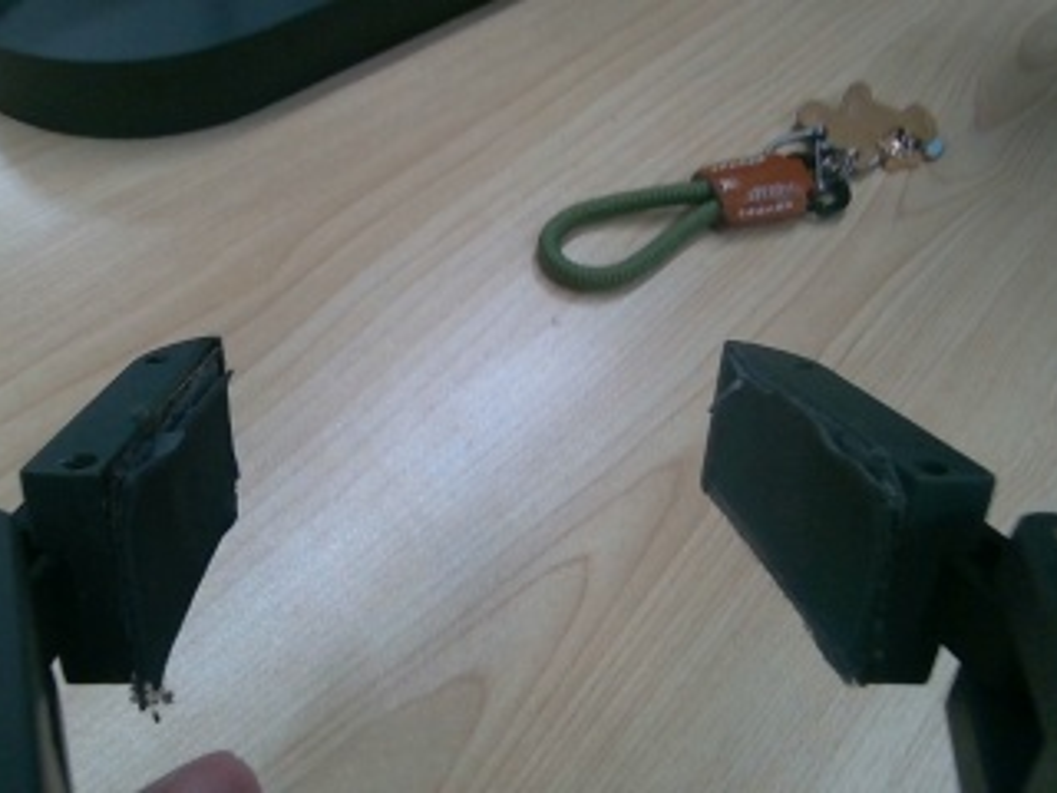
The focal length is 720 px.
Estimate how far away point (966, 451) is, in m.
0.20
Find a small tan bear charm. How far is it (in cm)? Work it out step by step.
Pixel: (890, 140)
Endpoints: (800, 106), (939, 158)
Span in pixels = sqrt((939 - 800)^2 + (158 - 106)^2) = 148 px
Actual span: about 5.4 cm
Depth = focal length * actual span / span in pixels = 720 * 5.4 / 148 = 26.3 cm
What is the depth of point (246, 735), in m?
0.15
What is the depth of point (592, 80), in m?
0.28
